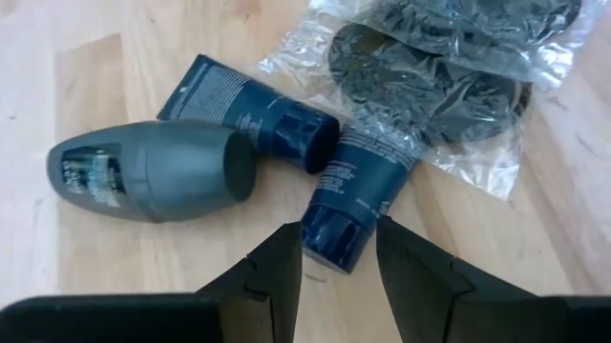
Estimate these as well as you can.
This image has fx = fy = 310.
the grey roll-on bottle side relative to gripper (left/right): left
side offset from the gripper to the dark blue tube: right: 0.01 metres
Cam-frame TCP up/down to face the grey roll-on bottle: up
